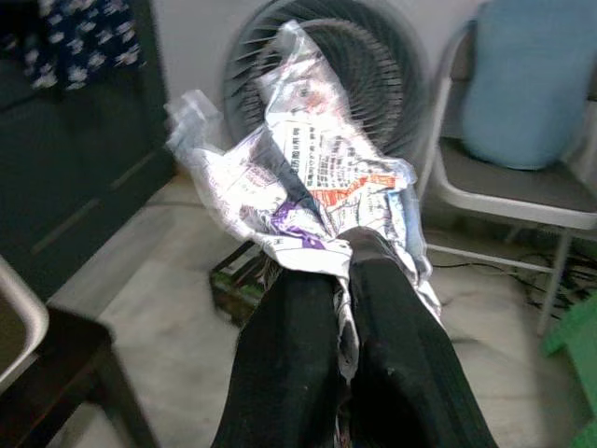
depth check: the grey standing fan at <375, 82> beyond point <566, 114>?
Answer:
no
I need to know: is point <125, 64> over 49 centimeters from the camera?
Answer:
yes
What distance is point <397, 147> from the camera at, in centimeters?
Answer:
It's roughly 48.7 centimeters from the lens.
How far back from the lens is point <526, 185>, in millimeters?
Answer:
887 millimeters.
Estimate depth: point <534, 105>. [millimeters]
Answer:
It's 909 millimeters away.
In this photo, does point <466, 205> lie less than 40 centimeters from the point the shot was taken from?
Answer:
no
